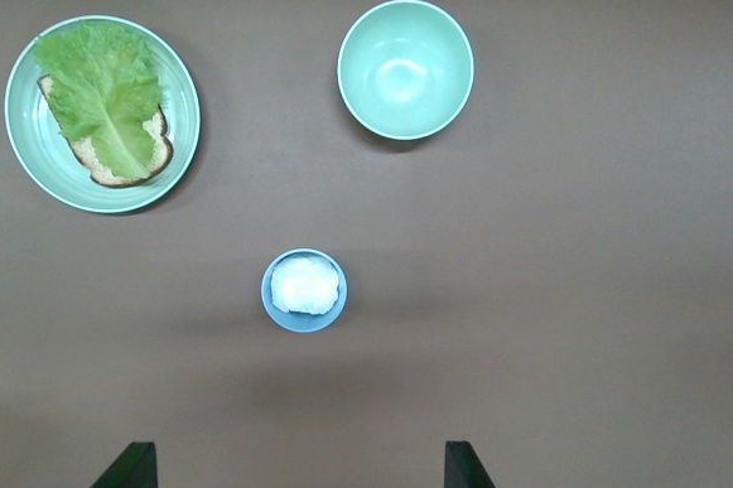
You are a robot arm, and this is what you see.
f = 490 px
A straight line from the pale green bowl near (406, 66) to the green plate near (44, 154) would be 39.8 cm long.
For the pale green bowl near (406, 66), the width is 13.6 cm.
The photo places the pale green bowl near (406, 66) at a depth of 52.1 cm.
